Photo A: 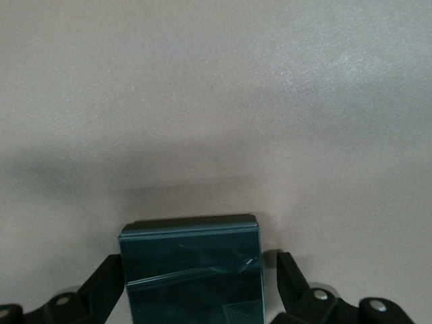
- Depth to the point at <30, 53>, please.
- 0.130m from the camera.
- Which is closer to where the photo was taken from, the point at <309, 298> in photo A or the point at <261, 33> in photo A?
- Going with the point at <309, 298> in photo A.
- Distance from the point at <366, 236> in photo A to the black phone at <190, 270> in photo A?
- They're about 0.097m apart.
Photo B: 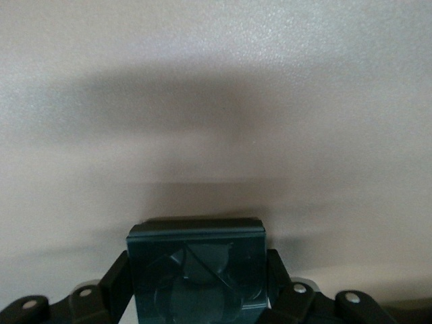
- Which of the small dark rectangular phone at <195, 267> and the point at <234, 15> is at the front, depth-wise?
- That's the point at <234, 15>.
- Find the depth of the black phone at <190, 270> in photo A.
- Close to 0.127m.
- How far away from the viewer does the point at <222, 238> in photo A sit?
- Its depth is about 0.125m.
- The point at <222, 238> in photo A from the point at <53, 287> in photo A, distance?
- Estimated: 0.109m.
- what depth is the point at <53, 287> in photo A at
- It's about 0.152m away.
